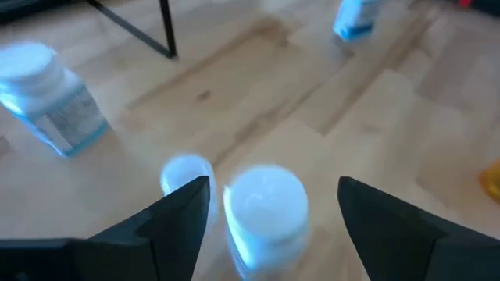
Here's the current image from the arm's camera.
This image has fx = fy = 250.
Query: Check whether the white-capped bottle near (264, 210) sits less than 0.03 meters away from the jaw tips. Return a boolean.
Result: true
